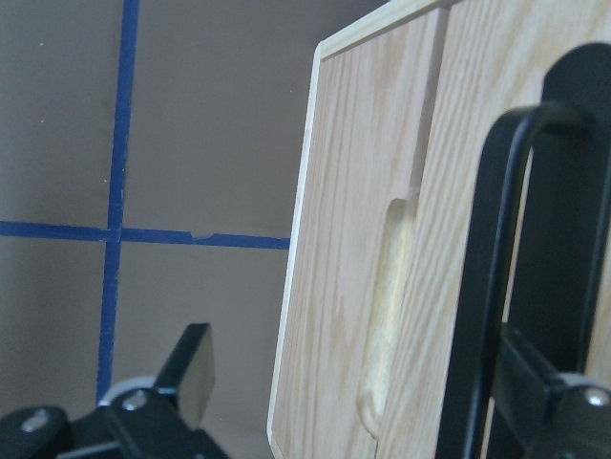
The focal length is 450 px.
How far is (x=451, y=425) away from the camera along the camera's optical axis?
139 millimetres

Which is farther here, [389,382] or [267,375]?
[267,375]

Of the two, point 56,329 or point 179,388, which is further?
point 56,329

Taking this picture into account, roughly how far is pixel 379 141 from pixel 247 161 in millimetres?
131

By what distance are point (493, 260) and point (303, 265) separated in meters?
0.22

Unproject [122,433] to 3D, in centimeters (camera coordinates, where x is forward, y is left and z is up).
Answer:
(8.9, 3.8, -4.1)

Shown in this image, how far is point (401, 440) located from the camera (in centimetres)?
21.1

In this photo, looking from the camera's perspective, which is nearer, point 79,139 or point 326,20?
point 79,139

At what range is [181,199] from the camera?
1.088ft

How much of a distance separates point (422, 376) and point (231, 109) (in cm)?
23.2

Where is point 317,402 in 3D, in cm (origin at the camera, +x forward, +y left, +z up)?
(29.7, -0.3, -11.6)

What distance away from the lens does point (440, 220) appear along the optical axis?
19.5cm

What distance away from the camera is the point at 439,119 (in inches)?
7.88

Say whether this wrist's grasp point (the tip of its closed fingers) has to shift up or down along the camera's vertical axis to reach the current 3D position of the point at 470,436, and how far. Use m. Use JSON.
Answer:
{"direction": "down", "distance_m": 0.023}

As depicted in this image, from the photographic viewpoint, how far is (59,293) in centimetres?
31.3

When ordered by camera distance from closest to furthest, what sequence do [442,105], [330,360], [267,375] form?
[442,105], [330,360], [267,375]

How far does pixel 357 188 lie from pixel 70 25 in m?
0.21

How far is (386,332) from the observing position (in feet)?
0.77

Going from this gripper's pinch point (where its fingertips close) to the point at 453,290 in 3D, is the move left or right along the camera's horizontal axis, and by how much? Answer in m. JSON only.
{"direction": "right", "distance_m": 0.047}

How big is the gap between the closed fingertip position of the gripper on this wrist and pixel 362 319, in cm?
9.3

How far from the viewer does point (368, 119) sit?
0.26 meters

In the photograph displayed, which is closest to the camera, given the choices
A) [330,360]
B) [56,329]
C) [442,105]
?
[442,105]

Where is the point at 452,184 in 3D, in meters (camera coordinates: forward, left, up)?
(0.190, -0.059, 0.019)

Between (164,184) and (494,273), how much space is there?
0.26 meters

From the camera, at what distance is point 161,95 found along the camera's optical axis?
0.32 metres

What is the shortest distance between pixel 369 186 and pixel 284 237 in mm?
131

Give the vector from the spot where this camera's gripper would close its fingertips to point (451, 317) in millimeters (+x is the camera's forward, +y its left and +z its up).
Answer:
(28, -46, 1)
